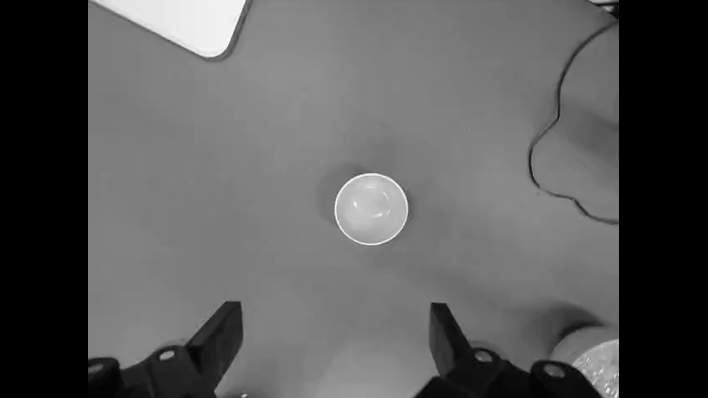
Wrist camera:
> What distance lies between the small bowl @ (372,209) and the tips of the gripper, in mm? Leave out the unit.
416
